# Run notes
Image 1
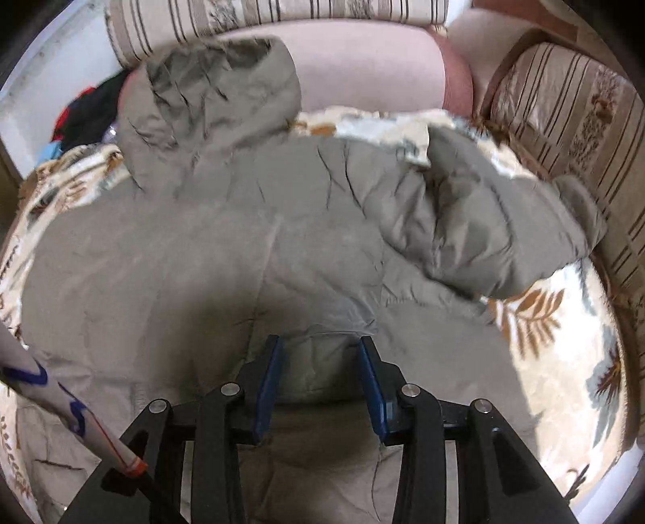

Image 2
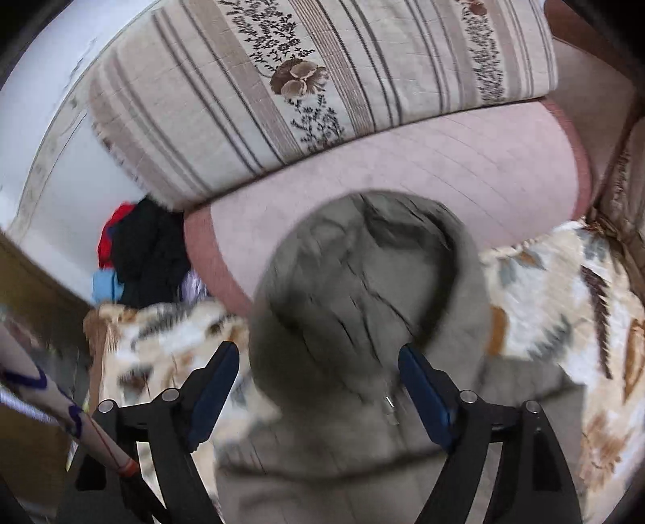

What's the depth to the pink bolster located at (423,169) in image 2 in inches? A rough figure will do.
roughly 11 in
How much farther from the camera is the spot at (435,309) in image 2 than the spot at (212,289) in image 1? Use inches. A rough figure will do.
4 in
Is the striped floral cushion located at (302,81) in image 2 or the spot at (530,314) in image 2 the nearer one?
the striped floral cushion located at (302,81) in image 2
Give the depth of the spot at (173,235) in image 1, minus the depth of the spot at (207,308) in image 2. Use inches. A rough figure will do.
-11 in
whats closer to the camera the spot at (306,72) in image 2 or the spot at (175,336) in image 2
the spot at (306,72) in image 2
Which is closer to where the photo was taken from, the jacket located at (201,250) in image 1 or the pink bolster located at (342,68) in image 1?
the jacket
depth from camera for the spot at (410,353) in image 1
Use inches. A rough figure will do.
roughly 6 in
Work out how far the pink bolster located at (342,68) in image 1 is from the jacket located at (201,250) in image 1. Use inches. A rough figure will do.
roughly 17 in
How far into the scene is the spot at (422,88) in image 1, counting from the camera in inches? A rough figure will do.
roughly 14 in
